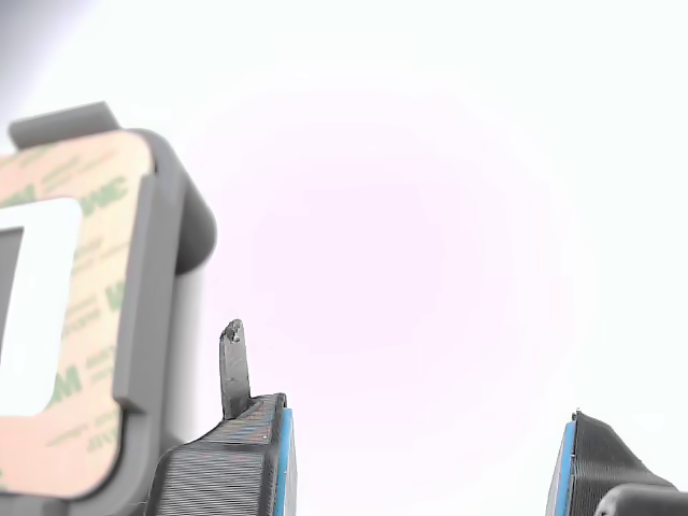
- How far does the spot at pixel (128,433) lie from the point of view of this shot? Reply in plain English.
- Seen from the camera, the spot at pixel (128,433) lies at a depth of 25.0 centimeters.
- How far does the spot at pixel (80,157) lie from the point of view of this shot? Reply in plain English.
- Seen from the camera, the spot at pixel (80,157) lies at a depth of 30.7 centimeters.
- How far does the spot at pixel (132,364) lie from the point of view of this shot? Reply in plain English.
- Seen from the camera, the spot at pixel (132,364) lies at a depth of 24.6 centimeters.
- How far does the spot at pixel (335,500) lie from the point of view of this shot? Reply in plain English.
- Seen from the camera, the spot at pixel (335,500) lies at a depth of 28.2 centimeters.
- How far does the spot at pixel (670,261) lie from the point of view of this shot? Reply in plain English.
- Seen from the camera, the spot at pixel (670,261) lies at a depth of 30.4 centimeters.
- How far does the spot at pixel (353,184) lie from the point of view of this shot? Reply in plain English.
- Seen from the camera, the spot at pixel (353,184) lies at a depth of 35.1 centimeters.
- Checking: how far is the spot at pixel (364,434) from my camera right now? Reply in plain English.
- The spot at pixel (364,434) lies at roughly 29.4 centimeters from the camera.
